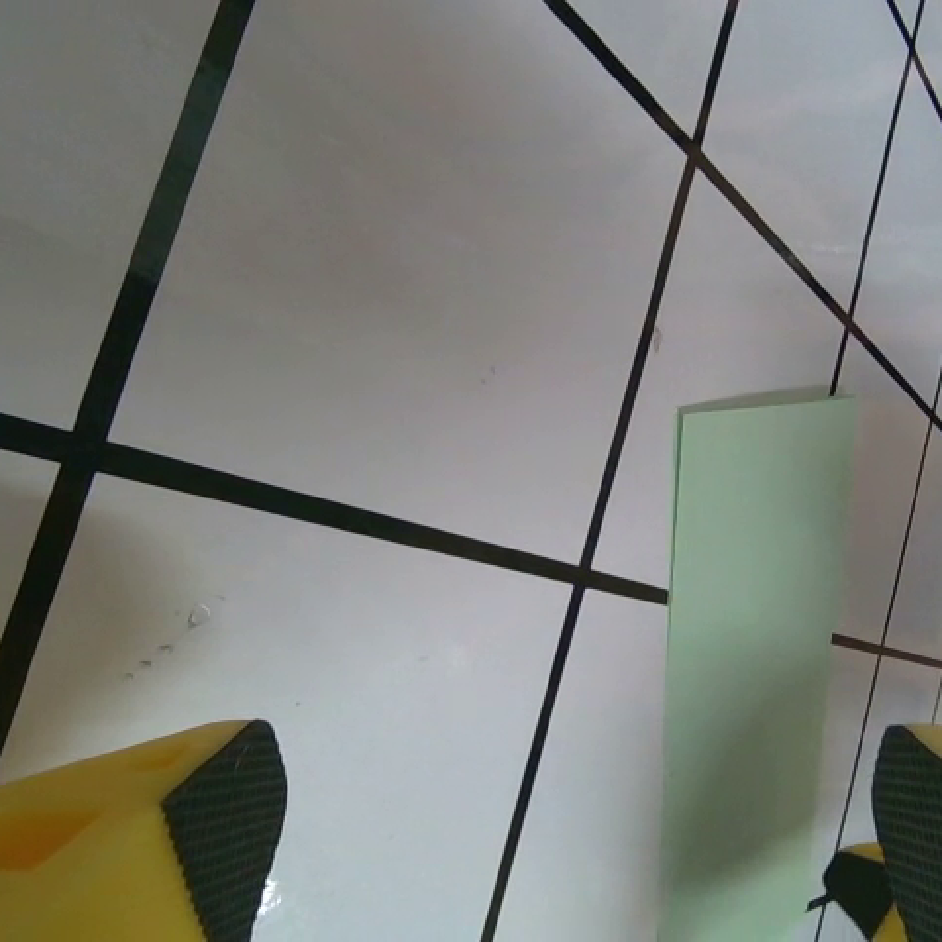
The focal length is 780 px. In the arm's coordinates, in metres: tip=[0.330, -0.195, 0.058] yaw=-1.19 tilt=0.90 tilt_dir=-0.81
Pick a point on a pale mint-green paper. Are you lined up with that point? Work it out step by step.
Pale mint-green paper: at (760, 460)
Spot straight below the gripper: (345, 654)
Gap right in the image ≈ 0.134 m
Gap up in the image ≈ 0.016 m
Image right, in the arm's axes = (cos(yaw), sin(yaw)) = (cos(-1.19), sin(-1.19)) = (0.372, -0.928)
Image up, in the arm's axes = (-sin(yaw), cos(yaw)) = (0.928, 0.372)
Move = gap right * image right + gap up * image up = 0.134 * (0.372, -0.928) + 0.016 * (0.928, 0.372) = (0.065, -0.118) m
Goal = tip + move = (0.330, -0.195) + (0.065, -0.118) = (0.395, -0.313) m
Length of the move = sqrt(0.065^2 + (-0.118)^2) = 0.135 m
Lined up (within 0.02 m)? 0.135 >= 0.02, so no
